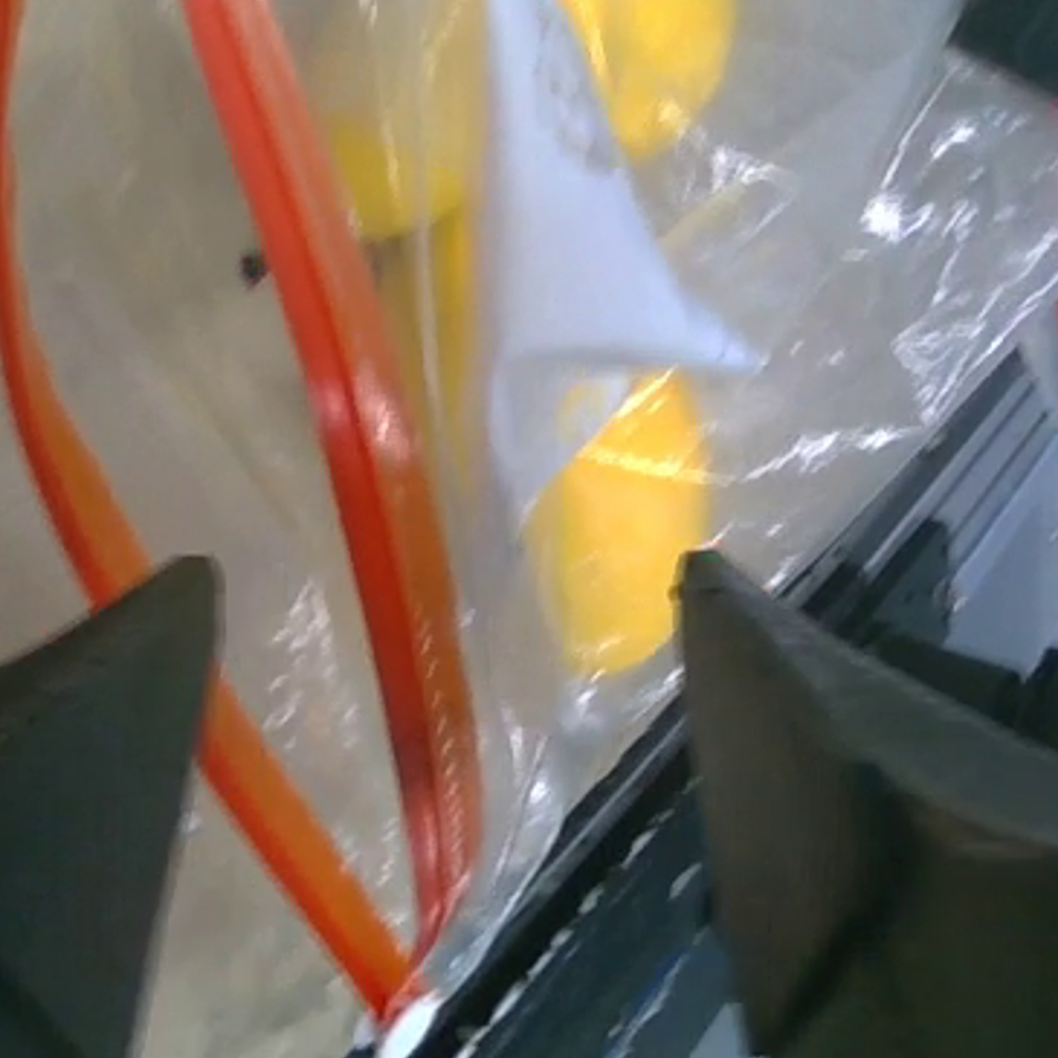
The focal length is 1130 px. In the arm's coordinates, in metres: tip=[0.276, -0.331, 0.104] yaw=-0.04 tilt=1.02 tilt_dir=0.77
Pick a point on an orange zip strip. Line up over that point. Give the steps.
Orange zip strip: pixel (65, 479)
Spot straight below the gripper: (97, 468)
Gap right in the picture: about -0.007 m
Gap up in the picture: about -0.001 m
Picture right, in the arm's axes = (cos(yaw), sin(yaw)) = (cos(-0.04), sin(-0.04)) = (0.999, -0.040)
Picture up, in the arm's axes = (-sin(yaw), cos(yaw)) = (0.040, 0.999)
Move = gap right * picture right + gap up * picture up = -0.007 * (0.999, -0.040) + (-0.001) * (0.040, 0.999) = (-0.007, -0.001) m
Goal = tip + move = (0.276, -0.331) + (-0.007, -0.001) = (0.269, -0.332) m
Length of the move = sqrt((-0.007)^2 + (-0.001)^2) = 0.007 m
Lined up before the move (within 0.02 m)? 0.007 < 0.02, so yes
